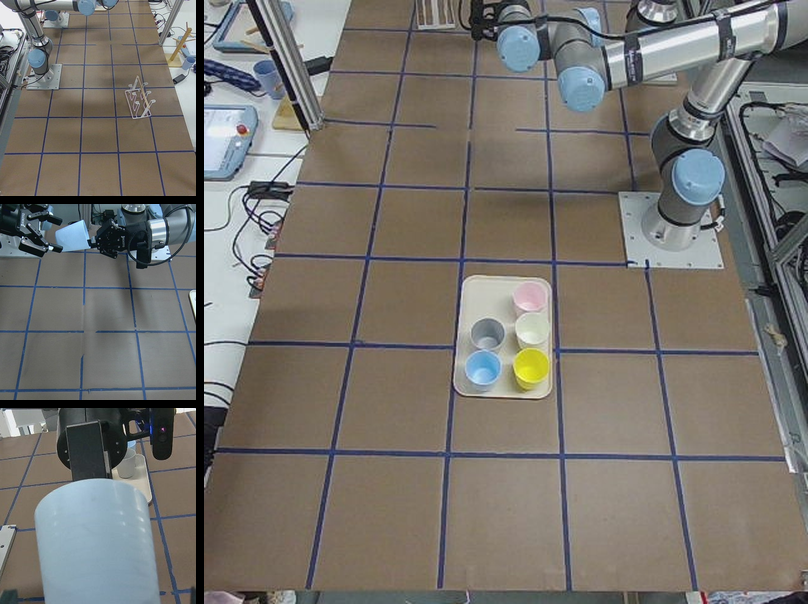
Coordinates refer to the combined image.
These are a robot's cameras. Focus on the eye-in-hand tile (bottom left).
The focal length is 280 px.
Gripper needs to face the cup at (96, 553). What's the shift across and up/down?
0.005 metres left, 0.028 metres up.
